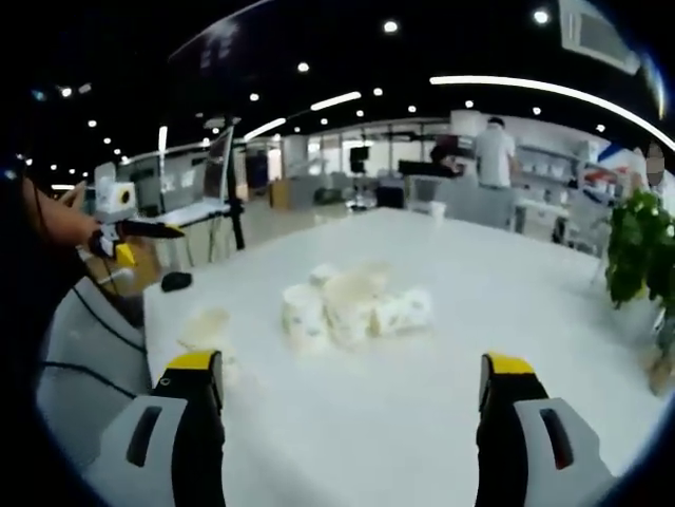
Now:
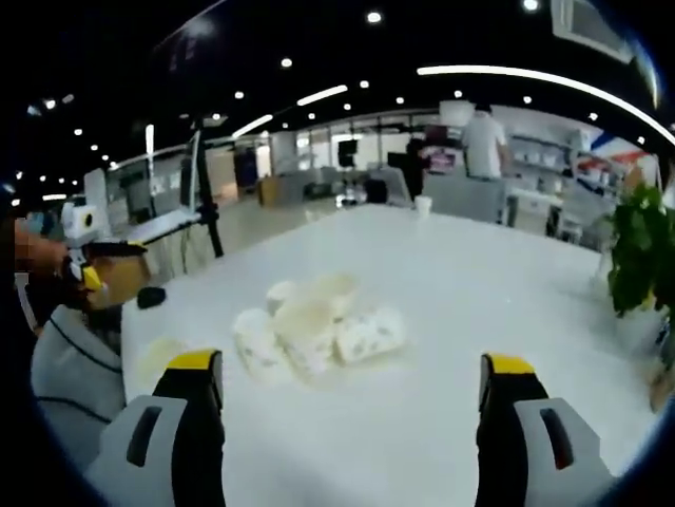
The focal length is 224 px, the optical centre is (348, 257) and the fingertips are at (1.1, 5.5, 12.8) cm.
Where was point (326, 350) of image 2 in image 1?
[366, 320]
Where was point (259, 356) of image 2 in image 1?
[307, 325]
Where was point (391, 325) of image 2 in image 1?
[424, 301]
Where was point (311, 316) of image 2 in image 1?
[355, 289]
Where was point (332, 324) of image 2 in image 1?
[371, 299]
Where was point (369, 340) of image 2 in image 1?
[403, 313]
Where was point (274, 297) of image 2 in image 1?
[316, 276]
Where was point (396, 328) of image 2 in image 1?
[427, 305]
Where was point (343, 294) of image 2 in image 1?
[380, 274]
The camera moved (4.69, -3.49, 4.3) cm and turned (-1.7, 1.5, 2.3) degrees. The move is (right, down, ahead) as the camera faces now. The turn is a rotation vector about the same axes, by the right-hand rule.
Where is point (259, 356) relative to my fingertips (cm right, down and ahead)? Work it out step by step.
In image 1: (307, 325)
Lens distortion: too large to triangulate
Estimated depth ~ 22.8 cm
Right of the camera ~ -10.3 cm
Down from the camera ~ 11.6 cm
Offset = (right, down, depth) - fingertips = (-10.3, 11.6, 22.8) - (1.1, 5.5, 12.8) = (-11.4, 6.1, 10.0) cm
Would the fingertips close on that exact spot? no
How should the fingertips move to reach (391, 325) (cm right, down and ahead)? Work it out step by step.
In image 1: (424, 301)
Lens distortion: small
Without the rotation = (424, 301) rotated by (1.7, -1.5, -2.3) degrees = (419, 291)
Parallax in y = 291 - 325 = -34 px
Pixels from centre = 291 - 257 = 34 px
Depth = (focal length * move down - pixels from centre * move ahead) / parallax = (224 * (-3.49) - 34 * 4.3) / (-34) = (-781.76 - 146.2) / (-34) = -927.96 / (-34) = 27.3 cm
Right of the camera ~ 5.6 cm
Down from the camera ~ 8.8 cm
Offset = (right, down, depth) - fingertips = (5.6, 8.8, 27.3) - (1.1, 5.5, 12.8) = (4.5, 3.3, 14.5) cm
Would the fingertips close on that exact spot? no
